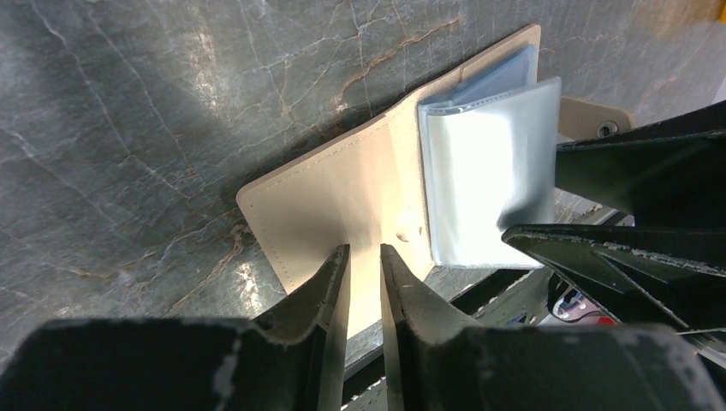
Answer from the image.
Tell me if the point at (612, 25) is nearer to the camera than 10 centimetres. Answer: No.
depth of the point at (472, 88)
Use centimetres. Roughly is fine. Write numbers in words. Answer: Fifteen centimetres.
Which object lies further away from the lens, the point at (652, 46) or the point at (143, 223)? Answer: The point at (652, 46).
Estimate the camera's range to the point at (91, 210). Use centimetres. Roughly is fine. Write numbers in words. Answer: Nine centimetres.
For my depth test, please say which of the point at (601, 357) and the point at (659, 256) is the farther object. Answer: The point at (659, 256).
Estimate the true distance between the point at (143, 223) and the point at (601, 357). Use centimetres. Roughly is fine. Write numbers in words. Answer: Eleven centimetres.
